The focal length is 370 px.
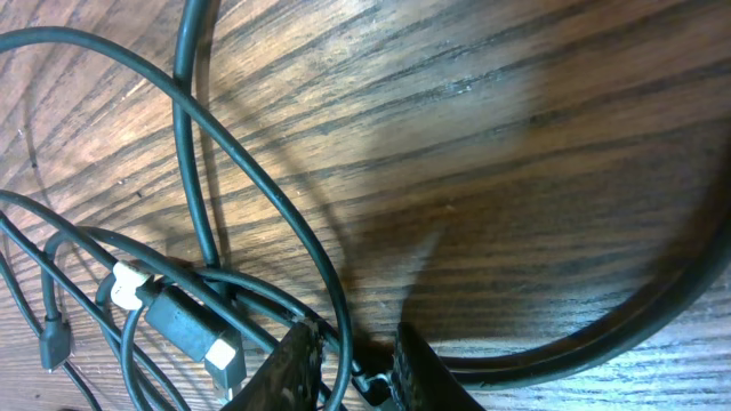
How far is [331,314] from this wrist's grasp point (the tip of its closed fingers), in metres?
0.014

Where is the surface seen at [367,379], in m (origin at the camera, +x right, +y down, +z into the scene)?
(0.001, 0.047, 0.099)

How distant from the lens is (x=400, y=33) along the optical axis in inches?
2.61

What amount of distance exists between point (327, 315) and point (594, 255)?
69 mm

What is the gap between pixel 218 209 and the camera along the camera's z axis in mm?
105

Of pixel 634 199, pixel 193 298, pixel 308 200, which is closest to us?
pixel 634 199

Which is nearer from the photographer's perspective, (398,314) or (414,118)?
(414,118)

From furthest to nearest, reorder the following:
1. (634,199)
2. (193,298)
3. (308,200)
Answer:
(193,298)
(308,200)
(634,199)

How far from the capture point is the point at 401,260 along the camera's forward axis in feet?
0.288

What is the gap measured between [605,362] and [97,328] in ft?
0.670

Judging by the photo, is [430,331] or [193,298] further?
[193,298]

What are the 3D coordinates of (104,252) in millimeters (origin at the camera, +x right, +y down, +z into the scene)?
(-75, 14, 107)

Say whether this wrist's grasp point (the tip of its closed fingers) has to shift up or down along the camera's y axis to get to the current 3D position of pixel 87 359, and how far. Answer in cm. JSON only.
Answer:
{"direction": "down", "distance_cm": 4.9}

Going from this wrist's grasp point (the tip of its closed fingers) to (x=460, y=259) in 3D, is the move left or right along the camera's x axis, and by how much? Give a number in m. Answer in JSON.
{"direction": "right", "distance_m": 0.022}

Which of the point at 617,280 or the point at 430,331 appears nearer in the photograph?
the point at 617,280

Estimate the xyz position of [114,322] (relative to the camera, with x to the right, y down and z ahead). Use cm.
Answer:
(-10.5, 5.1, 15.6)

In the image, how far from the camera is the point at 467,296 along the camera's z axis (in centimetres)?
8.5

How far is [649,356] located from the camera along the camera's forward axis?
0.242 ft

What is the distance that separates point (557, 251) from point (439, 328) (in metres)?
0.035

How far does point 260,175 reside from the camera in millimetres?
82

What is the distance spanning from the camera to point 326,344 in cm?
10.8

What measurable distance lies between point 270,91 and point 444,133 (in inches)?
1.56

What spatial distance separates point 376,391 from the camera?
10.0 centimetres

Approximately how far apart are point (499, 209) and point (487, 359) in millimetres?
41

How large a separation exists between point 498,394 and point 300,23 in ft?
0.324

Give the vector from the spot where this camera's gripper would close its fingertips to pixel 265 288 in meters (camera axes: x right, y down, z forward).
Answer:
(-0.027, -0.011, 0.009)

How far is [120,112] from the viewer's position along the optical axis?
4.11 inches
